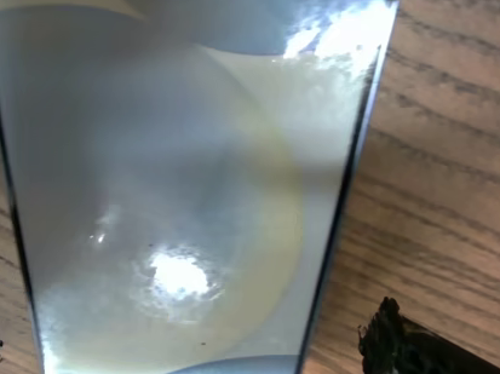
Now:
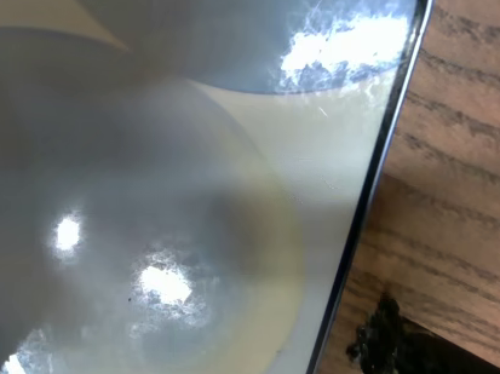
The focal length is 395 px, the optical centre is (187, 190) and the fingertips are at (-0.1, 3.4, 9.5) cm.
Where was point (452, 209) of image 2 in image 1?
[442, 163]
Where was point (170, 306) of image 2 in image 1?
[186, 251]
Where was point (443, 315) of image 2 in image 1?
[437, 263]
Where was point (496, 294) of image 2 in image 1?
[486, 243]
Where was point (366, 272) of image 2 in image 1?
[364, 223]
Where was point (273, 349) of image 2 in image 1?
[281, 291]
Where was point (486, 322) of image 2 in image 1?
[477, 270]
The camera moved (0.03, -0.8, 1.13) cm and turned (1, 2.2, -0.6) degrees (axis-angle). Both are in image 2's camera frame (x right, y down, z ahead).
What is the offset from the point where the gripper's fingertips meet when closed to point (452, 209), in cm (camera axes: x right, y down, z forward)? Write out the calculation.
Same point in image 1: (442, 163)
Lens distortion: small
Without the rotation = (442, 163) rotated by (-1, -2.2, 0.6) degrees = (421, 173)
Disparity in y = 173 - 209 = -36 px
Pixels from centre = 173 - 190 = -17 px
Depth = (focal length × move down - pixels from centre × move ahead) / disparity = (395 × (-0.8) - (-17) × 1.13) / (-36) = (-316 - (-19.21)) / (-36) = -296.79 / (-36) = 8.2 cm
Right of the camera = (x - centre x) × depth / focal length = (452 - 187) × 8.2 / 395 = 5.5 cm
Down from the camera = (y - centre y) × depth / focal length = (209 - 190) × 8.2 / 395 = 0.4 cm
From the fingertips = (right, down, depth) - fingertips = (5.5, 0.4, 8.2) - (-0.1, 3.4, 9.5) = (5.6, -3.0, -1.3) cm
If I closed now, would that point be between the fingertips? no
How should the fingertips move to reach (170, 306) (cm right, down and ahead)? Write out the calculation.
Same point in image 1: (186, 251)
Lens distortion: small
Without the rotation = (186, 251) rotated by (-1, -2.2, 0.6) degrees = (170, 258)
Disparity in y = 258 - 306 = -48 px
Pixels from centre = 258 - 190 = 68 px
Depth = (focal length × move down - pixels from centre × move ahead) / disparity = (395 × (-0.8) - 68 × 1.13) / (-48) = (-316 - 76.84) / (-48) = -392.84 / (-48) = 8.2 cm
Right of the camera = (x - centre x) × depth / focal length = (170 - 187) × 8.2 / 395 = -0.4 cm
Down from the camera = (y - centre y) × depth / focal length = (306 - 190) × 8.2 / 395 = 2.4 cm
From the fingertips = (right, down, depth) - fingertips = (-0.4, 2.4, 8.2) - (-0.1, 3.4, 9.5) = (-0.3, -1.0, -1.3) cm
If I closed now, would that point be between the fingertips? maybe
